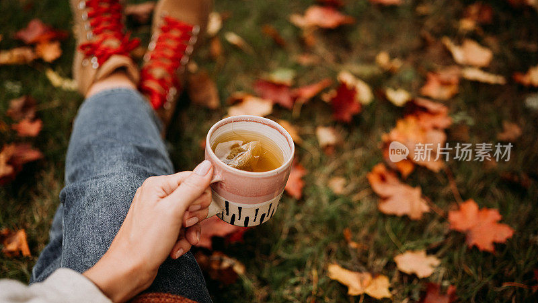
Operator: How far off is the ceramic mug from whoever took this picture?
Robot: 0.422 m
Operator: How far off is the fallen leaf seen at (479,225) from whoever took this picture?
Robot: 0.658 m
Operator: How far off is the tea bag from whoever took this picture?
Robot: 0.447 m
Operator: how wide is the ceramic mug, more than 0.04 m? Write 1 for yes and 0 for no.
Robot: 1
